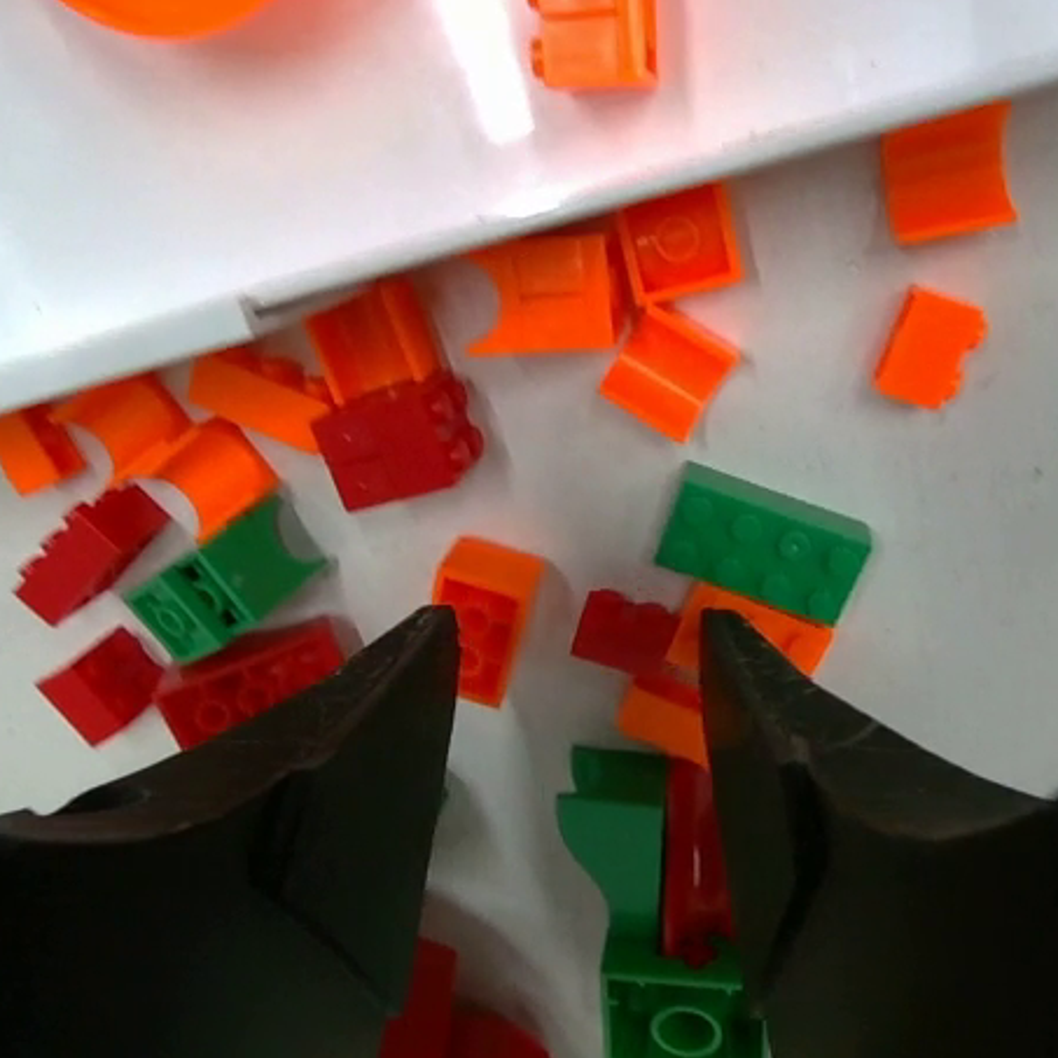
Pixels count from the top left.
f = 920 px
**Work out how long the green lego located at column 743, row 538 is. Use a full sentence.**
Measured end to end, the green lego located at column 743, row 538 is approximately 31 mm.

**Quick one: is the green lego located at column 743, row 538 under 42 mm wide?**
Yes

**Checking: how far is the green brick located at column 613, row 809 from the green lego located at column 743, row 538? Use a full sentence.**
The actual distance between the green brick located at column 613, row 809 and the green lego located at column 743, row 538 is close to 55 mm.

